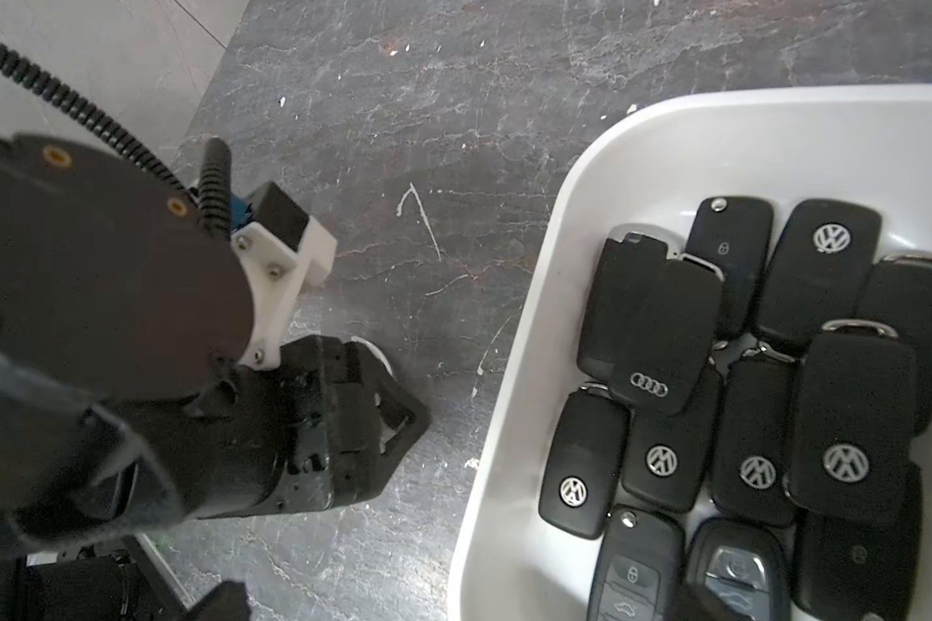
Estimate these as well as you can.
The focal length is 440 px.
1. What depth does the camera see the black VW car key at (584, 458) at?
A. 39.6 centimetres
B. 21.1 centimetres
B.
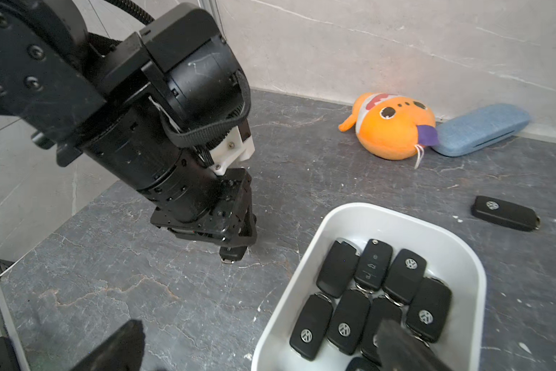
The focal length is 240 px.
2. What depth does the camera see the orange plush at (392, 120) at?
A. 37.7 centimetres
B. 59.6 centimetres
A.
